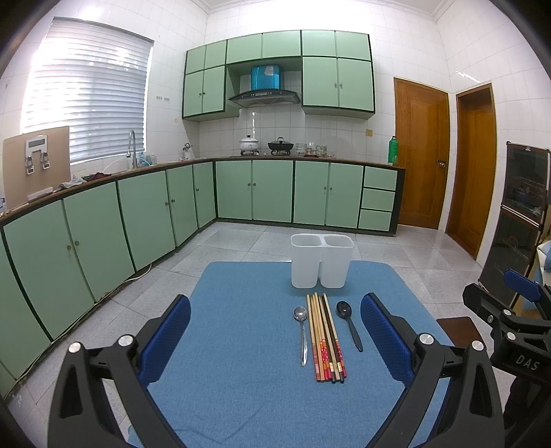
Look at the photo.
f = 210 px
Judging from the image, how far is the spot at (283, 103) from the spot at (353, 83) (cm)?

about 93.0 cm

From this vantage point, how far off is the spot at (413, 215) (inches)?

about 93.1 in

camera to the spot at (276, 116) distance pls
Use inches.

about 92.9 in

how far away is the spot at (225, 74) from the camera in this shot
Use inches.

about 75.0 in

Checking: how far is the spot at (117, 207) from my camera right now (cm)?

about 109.0 cm

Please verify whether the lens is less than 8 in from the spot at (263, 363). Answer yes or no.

no

